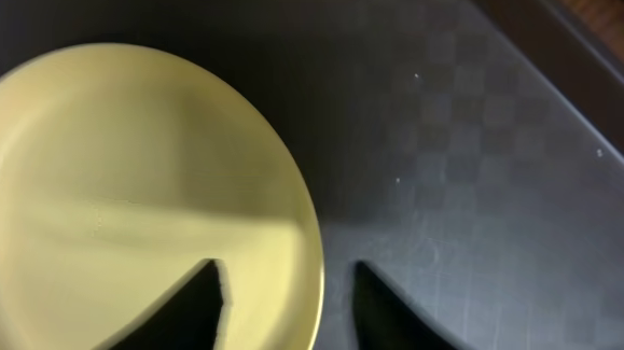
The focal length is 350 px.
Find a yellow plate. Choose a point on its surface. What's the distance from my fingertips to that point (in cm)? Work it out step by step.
Where the fingertips would meet: at (278, 280), depth ≈ 9.5 cm
Yellow plate: at (120, 176), depth ≈ 17.2 cm
Ahead = object depth - fingertip depth = 17.2 - 9.5 = 7.7 cm
Right of the fingertips ≈ -7.9 cm
Down from the fingertips ≈ -2.4 cm
Straight-line distance = sqrt(ahead^2 + right^2 + down^2) = sqrt(7.7^2 + (-7.9)^2 + (-2.4)^2) = 11.3 cm
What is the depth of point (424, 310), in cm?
15.3
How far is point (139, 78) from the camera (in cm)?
16.5
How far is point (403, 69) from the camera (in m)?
0.150
